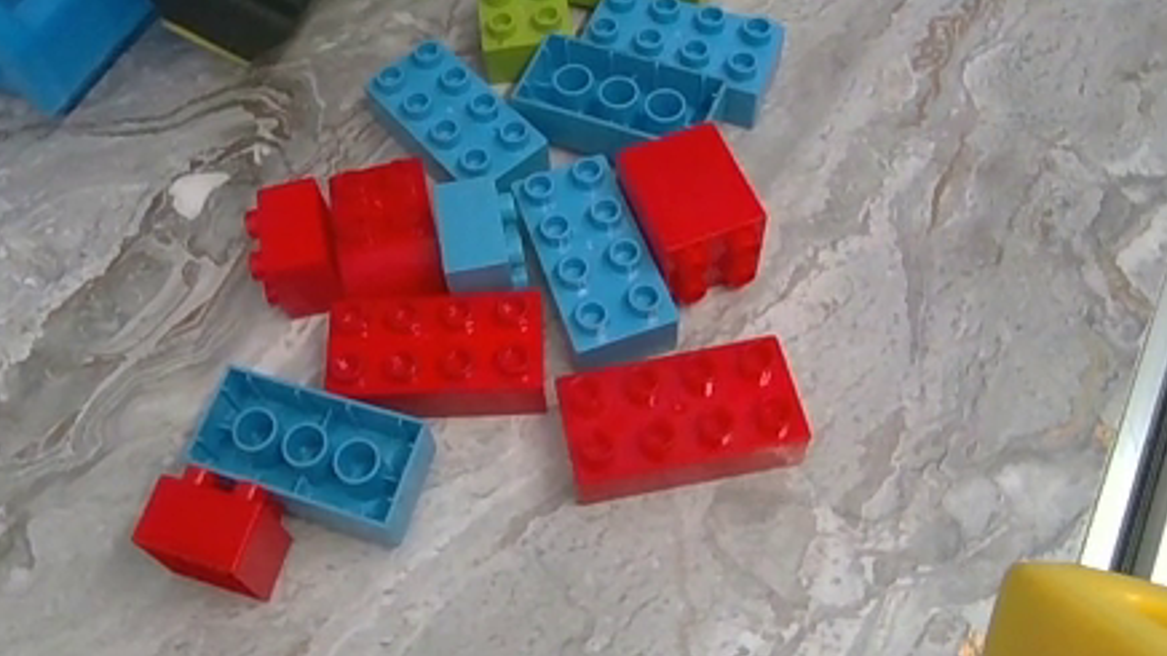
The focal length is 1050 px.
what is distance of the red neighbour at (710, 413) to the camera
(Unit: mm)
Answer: It's roughly 282 mm from the lens.
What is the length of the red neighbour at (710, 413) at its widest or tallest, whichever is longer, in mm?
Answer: 63 mm.
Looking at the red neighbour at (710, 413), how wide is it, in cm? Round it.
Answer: Something like 3 cm.
